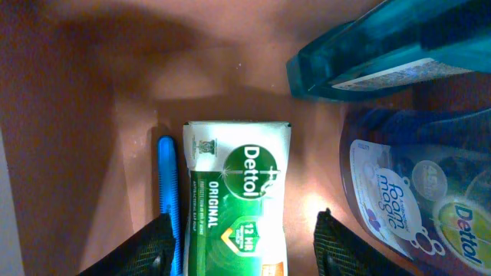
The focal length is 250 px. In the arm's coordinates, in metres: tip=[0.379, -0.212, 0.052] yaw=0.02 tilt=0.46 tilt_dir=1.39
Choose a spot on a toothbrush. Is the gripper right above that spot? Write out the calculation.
Toothbrush: at (166, 146)
Going straight down, the gripper lands at: (238, 205)
Error right in the image ≈ -0.040 m
Error up in the image ≈ 0.029 m
Image right, in the arm's axes = (cos(yaw), sin(yaw)) = (cos(0.02), sin(0.02)) = (1.000, 0.020)
Image up, in the arm's axes = (-sin(yaw), cos(yaw)) = (-0.020, 1.000)
Move = error right × image right + error up × image up = -0.040 × (1.000, 0.020) + 0.029 × (-0.020, 1.000) = (-0.041, 0.028) m
New position = tip + move = (0.379, -0.212) + (-0.041, 0.028) = (0.338, -0.184) m
Length of the move = √((-0.041)² + 0.028²) = 0.050 m
Lined up (within 0.02 m)? 0.050 ≥ 0.02, so no
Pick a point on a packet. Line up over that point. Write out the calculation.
Packet: at (235, 150)
Going straight down, the gripper lands at: (238, 205)
Error right in the image ≈ -0.002 m
Error up in the image ≈ 0.028 m
Image right, in the arm's axes = (cos(yaw), sin(yaw)) = (cos(0.02), sin(0.02)) = (1.000, 0.020)
Image up, in the arm's axes = (-sin(yaw), cos(yaw)) = (-0.020, 1.000)
Move = error right × image right + error up × image up = -0.002 × (1.000, 0.020) + 0.028 × (-0.020, 1.000) = (-0.003, 0.028) m
New position = tip + move = (0.379, -0.212) + (-0.003, 0.028) = (0.376, -0.184) m
Length of the move = √((-0.003)² + 0.028²) = 0.028 m
Lined up to begin with (within 0.02 m)? 0.028 ≥ 0.02, so no
